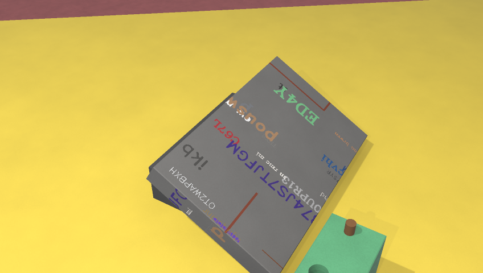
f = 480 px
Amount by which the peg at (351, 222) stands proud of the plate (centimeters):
0.7
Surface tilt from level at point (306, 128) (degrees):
30
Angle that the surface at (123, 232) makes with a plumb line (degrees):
90
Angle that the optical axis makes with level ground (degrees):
38
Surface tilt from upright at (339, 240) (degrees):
90
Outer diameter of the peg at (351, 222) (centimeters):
0.6
